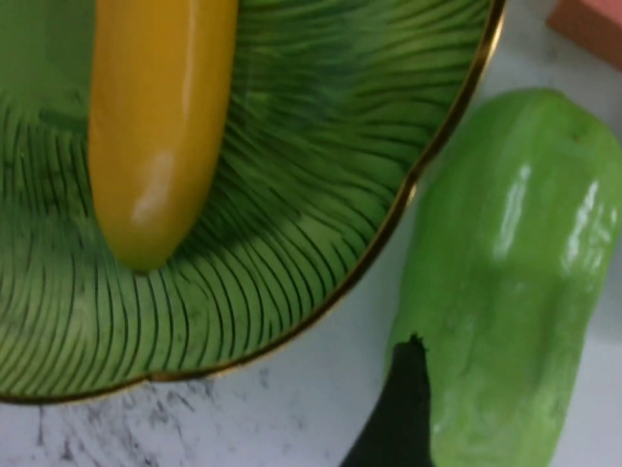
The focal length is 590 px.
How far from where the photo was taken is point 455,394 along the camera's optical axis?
0.495ft

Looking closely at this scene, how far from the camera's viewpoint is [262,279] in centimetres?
17.5

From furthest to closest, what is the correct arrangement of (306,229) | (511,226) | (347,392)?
(347,392) → (306,229) → (511,226)

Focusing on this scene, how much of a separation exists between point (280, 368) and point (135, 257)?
0.07 meters

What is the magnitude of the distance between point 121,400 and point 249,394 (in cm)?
5.1

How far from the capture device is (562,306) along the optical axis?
0.15 metres

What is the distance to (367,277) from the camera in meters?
0.20

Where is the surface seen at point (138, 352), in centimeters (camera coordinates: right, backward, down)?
(-5.2, -18.2, 3.6)

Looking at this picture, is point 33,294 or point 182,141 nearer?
point 182,141

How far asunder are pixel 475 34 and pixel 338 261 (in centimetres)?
6.7

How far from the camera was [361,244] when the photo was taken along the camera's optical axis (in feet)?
0.52

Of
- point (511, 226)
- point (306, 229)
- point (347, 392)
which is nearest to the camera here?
point (511, 226)

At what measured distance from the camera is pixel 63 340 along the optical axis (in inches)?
7.52

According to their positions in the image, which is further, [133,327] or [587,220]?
[133,327]

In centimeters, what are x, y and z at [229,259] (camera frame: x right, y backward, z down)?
(-2.5, -18.5, 0.8)

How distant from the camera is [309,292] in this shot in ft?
0.53

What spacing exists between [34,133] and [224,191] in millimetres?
73

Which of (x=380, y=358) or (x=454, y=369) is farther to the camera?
(x=380, y=358)

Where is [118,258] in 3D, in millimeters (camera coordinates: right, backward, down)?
(-57, -182, 8)

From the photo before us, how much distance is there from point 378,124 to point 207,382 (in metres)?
0.11

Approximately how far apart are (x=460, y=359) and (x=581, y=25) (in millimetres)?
92

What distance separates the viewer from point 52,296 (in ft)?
0.65

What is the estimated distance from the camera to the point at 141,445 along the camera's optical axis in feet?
0.74
